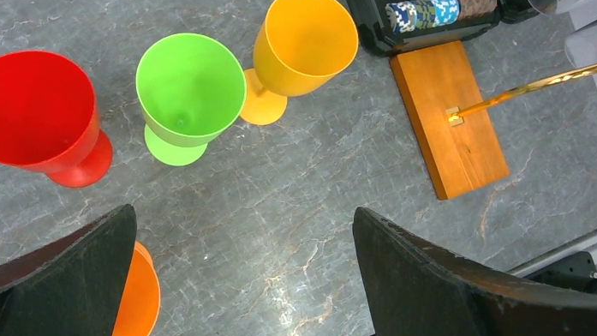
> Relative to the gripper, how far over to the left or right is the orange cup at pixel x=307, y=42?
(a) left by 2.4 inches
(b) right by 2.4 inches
b
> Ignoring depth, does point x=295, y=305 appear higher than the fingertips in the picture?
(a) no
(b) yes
a
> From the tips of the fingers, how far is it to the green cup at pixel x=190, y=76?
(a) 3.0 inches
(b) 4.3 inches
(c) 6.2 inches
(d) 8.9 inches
d
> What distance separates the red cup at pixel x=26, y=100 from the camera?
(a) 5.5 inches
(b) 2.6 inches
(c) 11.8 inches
c
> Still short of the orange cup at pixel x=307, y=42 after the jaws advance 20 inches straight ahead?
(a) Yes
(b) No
b
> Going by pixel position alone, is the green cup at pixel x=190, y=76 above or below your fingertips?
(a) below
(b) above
b
